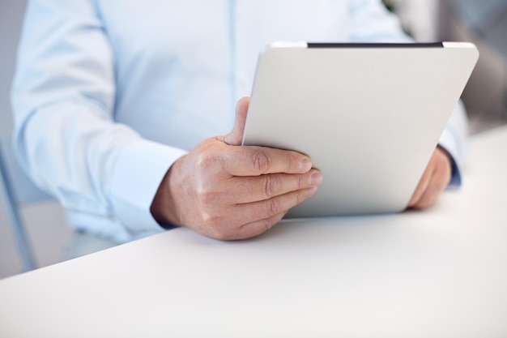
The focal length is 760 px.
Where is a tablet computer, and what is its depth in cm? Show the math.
Location: (358, 115)
Opposite edges: (244, 134), (458, 99)
Apparent size = sqrt((458 - 244)^2 + (134 - 99)^2) = 217 px
True size: about 18.5 cm
Depth = focal length * true size / apparent size = 760 * 18.5 / 217 = 64.8 cm
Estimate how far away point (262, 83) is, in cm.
60.2
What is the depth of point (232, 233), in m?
0.699
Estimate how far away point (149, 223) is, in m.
0.786
